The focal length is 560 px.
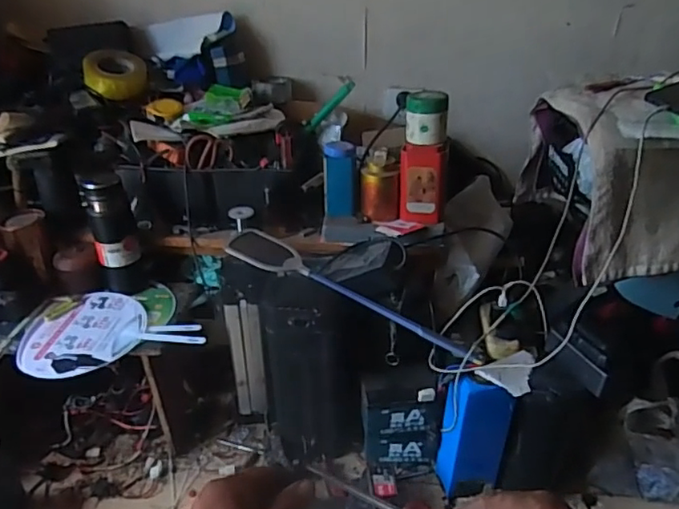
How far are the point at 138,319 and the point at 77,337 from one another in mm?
108

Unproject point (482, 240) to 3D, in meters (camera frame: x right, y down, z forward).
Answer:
(0.294, -0.028, 1.159)

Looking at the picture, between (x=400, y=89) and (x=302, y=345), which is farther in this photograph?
(x=400, y=89)

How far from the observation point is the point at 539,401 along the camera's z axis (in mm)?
901

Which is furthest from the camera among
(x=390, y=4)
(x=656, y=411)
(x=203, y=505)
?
(x=390, y=4)

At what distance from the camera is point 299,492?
416mm

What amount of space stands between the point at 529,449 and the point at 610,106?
573 mm

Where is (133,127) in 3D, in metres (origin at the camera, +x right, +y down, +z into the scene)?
(-0.407, -0.249, 1.111)

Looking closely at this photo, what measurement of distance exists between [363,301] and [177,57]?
2.229ft

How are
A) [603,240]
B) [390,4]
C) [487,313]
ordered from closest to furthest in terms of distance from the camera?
1. [603,240]
2. [487,313]
3. [390,4]

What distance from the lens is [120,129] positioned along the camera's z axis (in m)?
1.120

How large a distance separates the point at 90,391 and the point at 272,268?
0.501m

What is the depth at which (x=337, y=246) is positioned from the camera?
3.564ft

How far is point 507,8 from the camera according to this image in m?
1.203

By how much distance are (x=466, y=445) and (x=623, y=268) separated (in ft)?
1.287

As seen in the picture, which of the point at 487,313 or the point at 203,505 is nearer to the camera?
the point at 203,505

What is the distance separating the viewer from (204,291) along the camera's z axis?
114.2 cm

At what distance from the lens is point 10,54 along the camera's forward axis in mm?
1230

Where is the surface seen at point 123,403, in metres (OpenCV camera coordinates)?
(-0.466, 0.322, 1.185)

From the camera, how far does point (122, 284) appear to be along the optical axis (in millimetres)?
1107

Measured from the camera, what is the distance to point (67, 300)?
1.094m

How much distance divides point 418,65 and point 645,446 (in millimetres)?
891
